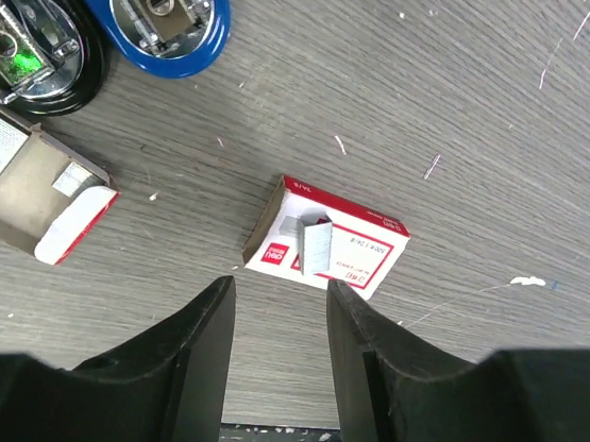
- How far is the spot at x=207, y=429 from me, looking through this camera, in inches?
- 3.7 in
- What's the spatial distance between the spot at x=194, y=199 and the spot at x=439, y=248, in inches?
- 5.2 in
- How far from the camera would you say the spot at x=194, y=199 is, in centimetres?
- 16.4 cm
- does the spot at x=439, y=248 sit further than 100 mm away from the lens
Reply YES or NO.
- YES
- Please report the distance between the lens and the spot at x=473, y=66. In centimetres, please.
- 17.2 cm
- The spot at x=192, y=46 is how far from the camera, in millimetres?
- 127 mm
